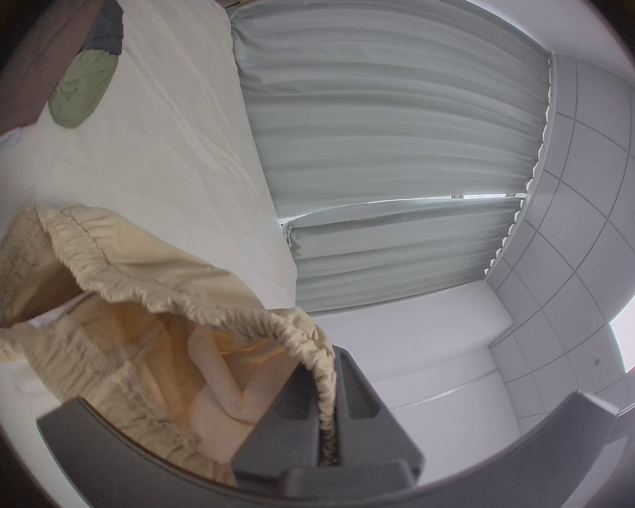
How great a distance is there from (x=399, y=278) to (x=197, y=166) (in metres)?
1.939

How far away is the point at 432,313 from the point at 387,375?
92.3 cm

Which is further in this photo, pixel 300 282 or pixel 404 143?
pixel 300 282

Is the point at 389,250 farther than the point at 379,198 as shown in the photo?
Yes

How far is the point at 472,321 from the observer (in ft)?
5.710

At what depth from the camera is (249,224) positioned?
2.514ft

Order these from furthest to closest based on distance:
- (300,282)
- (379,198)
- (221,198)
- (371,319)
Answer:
(371,319) → (300,282) → (379,198) → (221,198)

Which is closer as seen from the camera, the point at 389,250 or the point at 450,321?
the point at 389,250

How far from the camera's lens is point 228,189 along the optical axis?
0.609m

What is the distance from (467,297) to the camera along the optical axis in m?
1.952

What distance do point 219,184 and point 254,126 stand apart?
644 millimetres

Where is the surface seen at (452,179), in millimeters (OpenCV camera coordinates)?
(1048, -585, 1141)

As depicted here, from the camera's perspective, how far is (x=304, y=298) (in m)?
1.969

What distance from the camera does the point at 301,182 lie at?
1176 mm

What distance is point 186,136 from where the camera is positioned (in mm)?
369

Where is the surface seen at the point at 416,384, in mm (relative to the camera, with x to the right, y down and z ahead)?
(1119, 1478, 1608)

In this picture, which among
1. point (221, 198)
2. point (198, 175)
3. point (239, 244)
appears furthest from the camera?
point (239, 244)

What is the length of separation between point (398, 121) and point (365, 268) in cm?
127.7

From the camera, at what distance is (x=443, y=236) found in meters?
1.485

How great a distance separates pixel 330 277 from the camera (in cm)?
180.5

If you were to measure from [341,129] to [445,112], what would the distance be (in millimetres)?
709

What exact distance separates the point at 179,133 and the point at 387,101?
107.0 centimetres

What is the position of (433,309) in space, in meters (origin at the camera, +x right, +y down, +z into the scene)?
(1.441, 0.700, 1.965)
